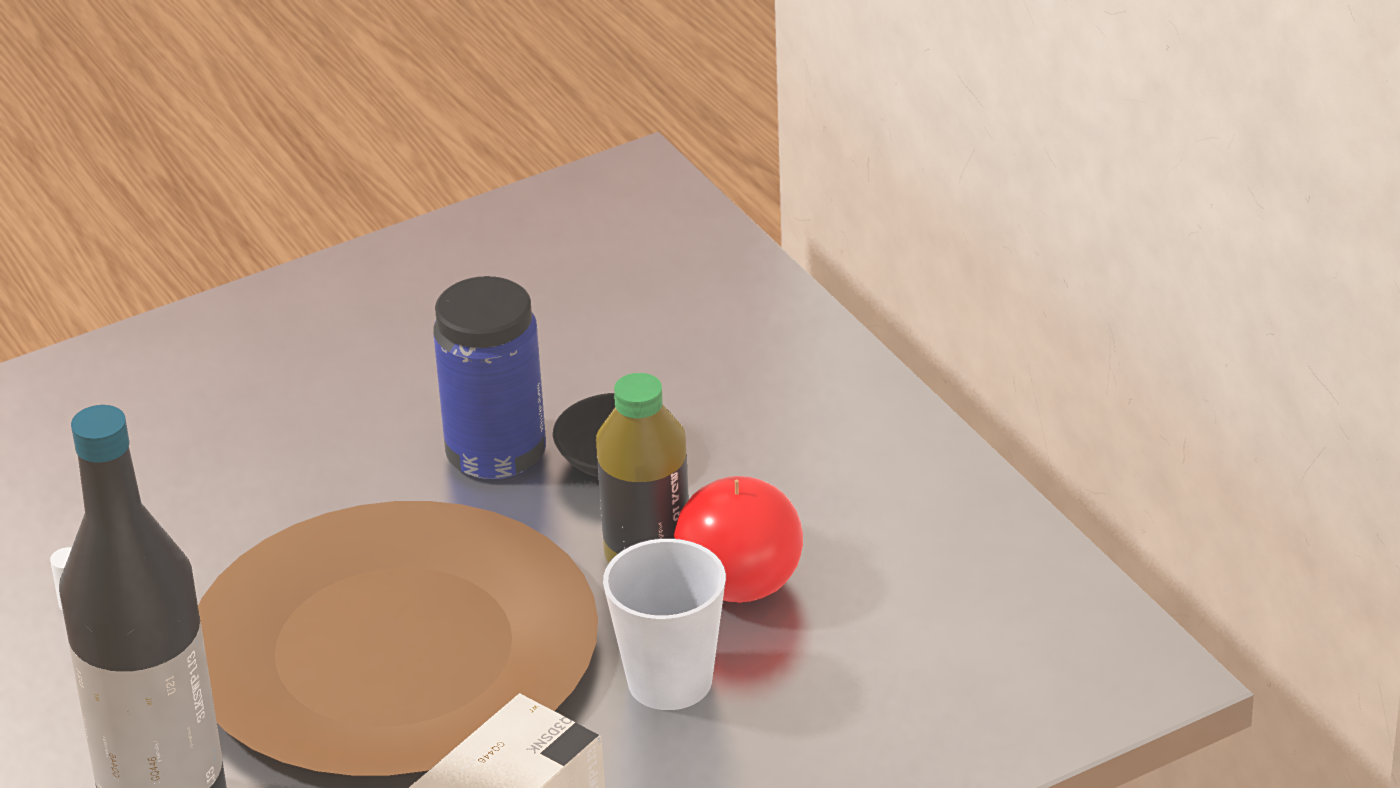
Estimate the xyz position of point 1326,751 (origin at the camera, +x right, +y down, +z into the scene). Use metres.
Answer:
(0.414, 0.236, 2.427)

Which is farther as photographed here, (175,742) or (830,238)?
(830,238)

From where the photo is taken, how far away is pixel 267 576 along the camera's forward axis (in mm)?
2359

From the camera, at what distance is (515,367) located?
239.1 centimetres

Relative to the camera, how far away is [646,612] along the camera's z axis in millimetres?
2281

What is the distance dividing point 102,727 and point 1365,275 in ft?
2.59

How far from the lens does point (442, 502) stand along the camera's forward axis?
240.7 centimetres

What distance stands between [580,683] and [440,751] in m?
0.11

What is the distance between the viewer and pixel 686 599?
227.7 centimetres

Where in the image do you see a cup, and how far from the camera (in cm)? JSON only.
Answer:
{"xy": [666, 619], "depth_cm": 220.3}

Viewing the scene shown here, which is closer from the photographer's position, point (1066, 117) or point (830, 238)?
point (1066, 117)

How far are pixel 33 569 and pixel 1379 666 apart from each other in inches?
34.21

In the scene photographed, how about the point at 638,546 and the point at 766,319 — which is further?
the point at 766,319

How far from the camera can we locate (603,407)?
8.127ft

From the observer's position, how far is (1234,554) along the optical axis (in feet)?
8.02

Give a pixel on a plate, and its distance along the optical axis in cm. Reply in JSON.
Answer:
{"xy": [391, 634], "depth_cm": 232.2}

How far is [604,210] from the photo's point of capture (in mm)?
2690

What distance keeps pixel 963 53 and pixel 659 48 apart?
195.5 centimetres

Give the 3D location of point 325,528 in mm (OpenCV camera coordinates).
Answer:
(-244, 88, 2392)
